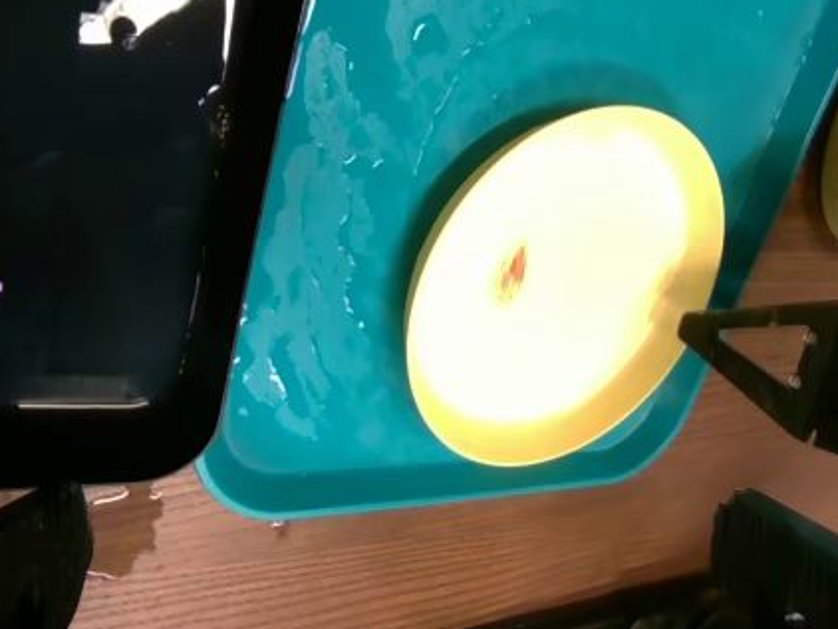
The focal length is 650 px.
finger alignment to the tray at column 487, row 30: 0.033 metres right / 0.052 metres up.
